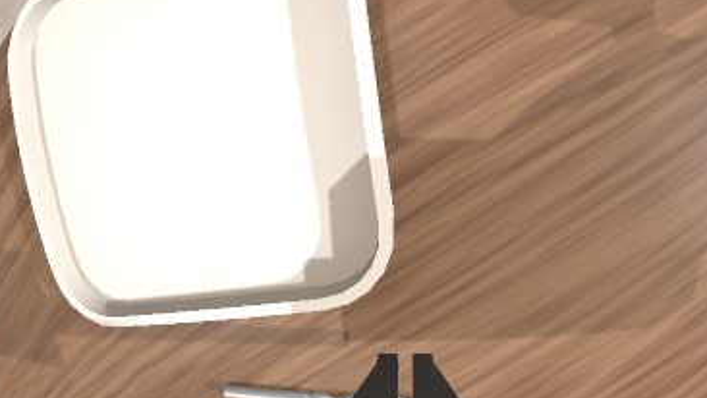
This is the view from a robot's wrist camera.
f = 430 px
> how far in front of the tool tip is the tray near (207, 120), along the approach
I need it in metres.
0.009 metres
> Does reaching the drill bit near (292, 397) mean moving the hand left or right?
left
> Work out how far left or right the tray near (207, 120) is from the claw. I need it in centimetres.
left by 6.3 centimetres
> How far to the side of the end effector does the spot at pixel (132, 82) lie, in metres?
left by 0.092 metres
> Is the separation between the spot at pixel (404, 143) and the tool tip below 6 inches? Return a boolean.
true
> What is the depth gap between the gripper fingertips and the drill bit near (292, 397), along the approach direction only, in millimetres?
10 millimetres
